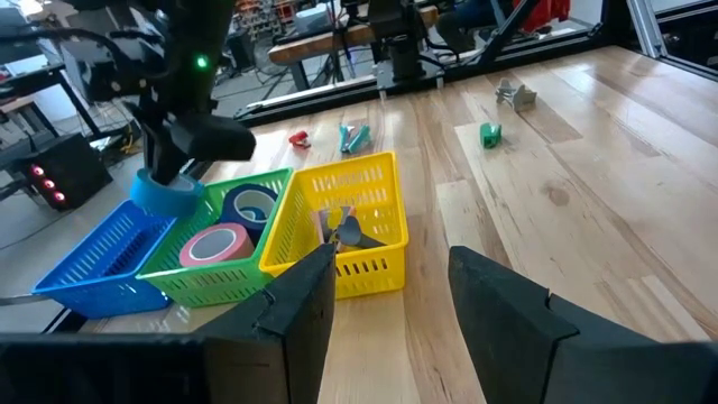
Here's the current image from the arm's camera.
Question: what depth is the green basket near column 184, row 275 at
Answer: 294 millimeters

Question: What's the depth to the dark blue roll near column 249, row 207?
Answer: 388 millimeters

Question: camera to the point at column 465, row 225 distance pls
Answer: 345 millimeters

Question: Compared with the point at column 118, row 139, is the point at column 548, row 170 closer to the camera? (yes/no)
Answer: Yes

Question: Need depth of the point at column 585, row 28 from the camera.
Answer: 683 millimeters

